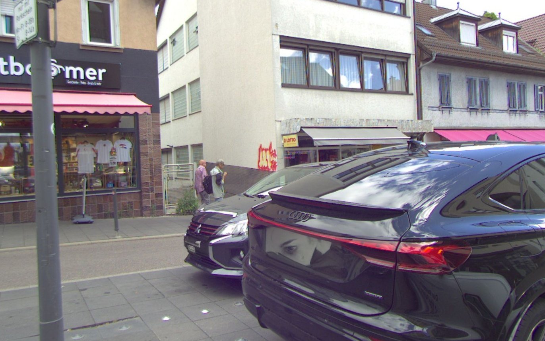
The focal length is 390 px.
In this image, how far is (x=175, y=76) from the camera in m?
23.8

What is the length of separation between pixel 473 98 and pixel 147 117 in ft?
57.2

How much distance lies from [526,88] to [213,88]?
61.5 feet

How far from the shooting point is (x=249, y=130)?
618 inches

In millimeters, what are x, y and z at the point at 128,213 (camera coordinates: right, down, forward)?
(-4300, 1230, 11430)

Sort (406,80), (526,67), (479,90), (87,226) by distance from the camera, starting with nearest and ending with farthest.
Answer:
(87,226) → (406,80) → (479,90) → (526,67)

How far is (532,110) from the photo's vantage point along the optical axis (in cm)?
2448

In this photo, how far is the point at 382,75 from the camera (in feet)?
58.4

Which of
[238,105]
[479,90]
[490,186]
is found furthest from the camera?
[479,90]

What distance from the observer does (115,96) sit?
10.5m

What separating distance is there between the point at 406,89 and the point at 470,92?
190 inches

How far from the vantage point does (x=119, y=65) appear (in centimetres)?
1115

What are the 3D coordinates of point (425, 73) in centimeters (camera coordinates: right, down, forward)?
(732, -450, 1910)

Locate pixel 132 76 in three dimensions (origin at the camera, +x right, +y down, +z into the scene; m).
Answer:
(-4.15, -2.68, 11.30)

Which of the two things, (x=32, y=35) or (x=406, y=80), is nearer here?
(x=32, y=35)

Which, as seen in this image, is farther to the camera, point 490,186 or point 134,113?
point 134,113

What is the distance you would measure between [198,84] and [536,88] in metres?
20.9

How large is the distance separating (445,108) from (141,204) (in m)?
15.6

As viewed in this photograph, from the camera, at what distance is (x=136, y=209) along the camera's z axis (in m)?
11.6

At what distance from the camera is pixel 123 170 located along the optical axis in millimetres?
12741

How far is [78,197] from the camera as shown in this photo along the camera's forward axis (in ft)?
35.0

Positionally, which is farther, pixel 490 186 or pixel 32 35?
pixel 32 35

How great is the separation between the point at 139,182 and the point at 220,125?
23.3 ft
